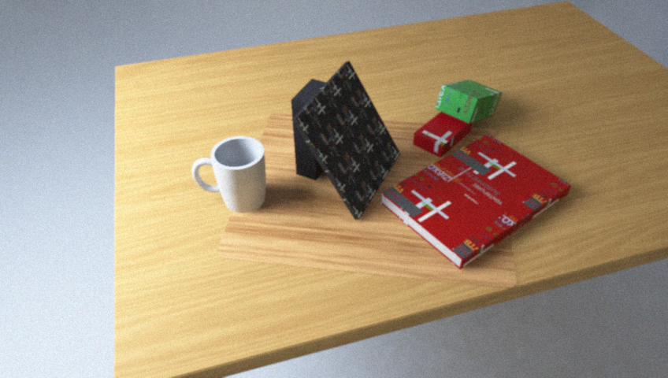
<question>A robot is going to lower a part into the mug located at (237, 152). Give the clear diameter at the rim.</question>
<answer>About 6 cm.</answer>
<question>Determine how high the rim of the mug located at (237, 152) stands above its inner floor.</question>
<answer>About 9 cm.</answer>
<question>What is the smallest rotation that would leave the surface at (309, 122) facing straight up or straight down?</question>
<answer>About 57°.</answer>
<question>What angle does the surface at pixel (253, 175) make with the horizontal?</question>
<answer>About 88°.</answer>
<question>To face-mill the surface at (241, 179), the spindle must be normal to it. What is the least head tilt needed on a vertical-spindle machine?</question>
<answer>About 88°.</answer>
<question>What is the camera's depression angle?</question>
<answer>About 43°.</answer>
